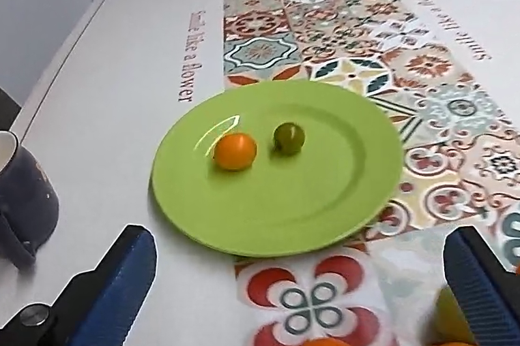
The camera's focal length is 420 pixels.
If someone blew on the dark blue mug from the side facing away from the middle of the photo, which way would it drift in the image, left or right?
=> right
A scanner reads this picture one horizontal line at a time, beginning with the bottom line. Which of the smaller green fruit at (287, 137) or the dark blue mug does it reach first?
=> the dark blue mug
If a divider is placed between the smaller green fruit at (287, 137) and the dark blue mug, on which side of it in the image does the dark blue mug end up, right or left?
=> left
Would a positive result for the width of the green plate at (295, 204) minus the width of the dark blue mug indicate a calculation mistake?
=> no
